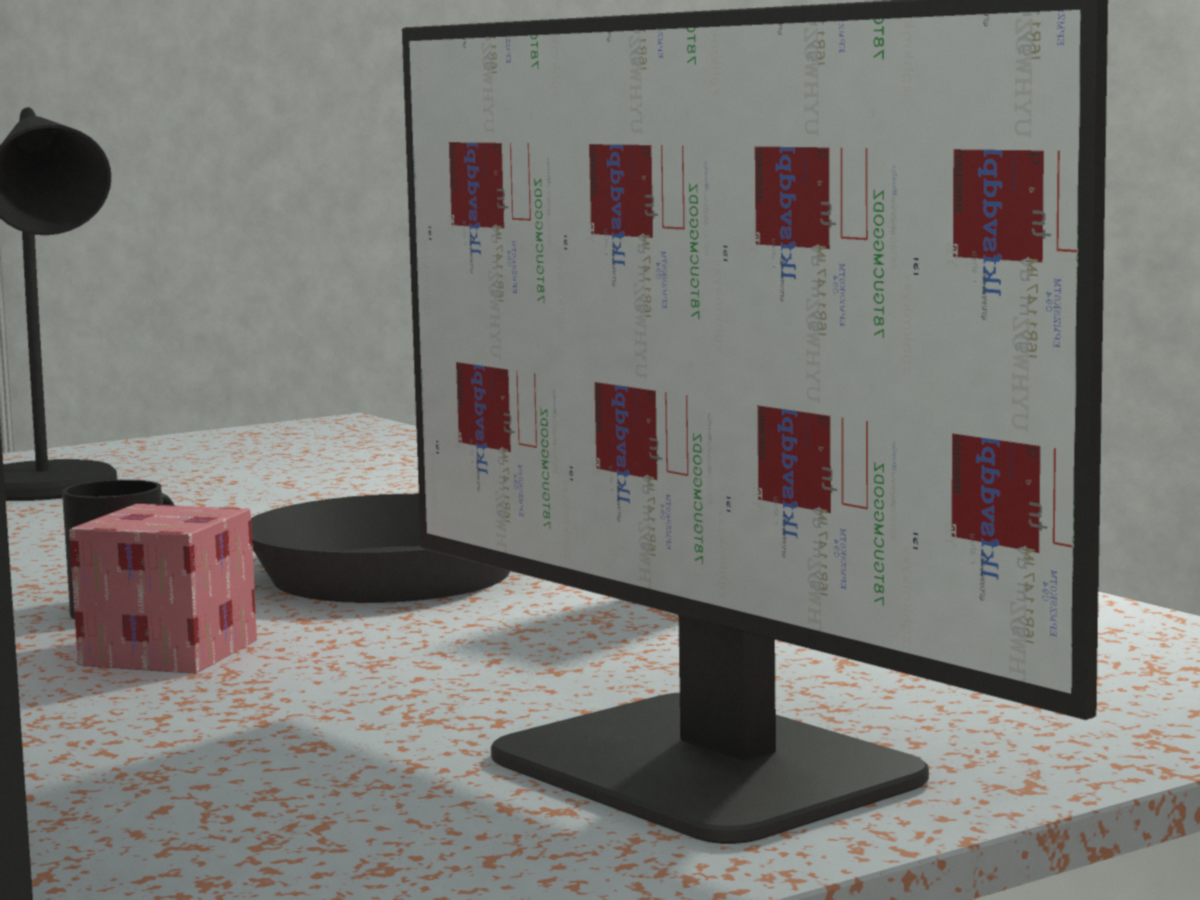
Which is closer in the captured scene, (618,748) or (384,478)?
(618,748)

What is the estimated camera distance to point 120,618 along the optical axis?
1511mm

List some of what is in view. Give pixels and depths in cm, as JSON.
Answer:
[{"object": "box", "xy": [163, 587], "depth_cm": 149.7}, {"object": "monitor", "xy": [769, 364], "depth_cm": 118.1}]

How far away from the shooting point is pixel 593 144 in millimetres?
1272

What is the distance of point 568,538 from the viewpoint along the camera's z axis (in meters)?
1.337

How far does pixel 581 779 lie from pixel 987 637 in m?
0.262

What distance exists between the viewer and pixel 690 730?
4.217 ft

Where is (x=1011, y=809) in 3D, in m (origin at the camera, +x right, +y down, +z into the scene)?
(0.223, 0.195, 1.190)

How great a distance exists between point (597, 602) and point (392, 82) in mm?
3230

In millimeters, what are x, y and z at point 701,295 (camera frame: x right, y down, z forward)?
(56, -85, 1216)

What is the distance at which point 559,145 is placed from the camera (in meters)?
1.296

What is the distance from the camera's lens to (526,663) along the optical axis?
1.509m

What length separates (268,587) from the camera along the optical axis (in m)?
1.755

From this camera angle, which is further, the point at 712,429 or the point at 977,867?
the point at 712,429

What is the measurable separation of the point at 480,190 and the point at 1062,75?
0.456 meters

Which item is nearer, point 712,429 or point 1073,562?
point 1073,562

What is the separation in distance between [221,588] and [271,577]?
0.214m

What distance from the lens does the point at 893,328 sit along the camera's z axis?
1.108m
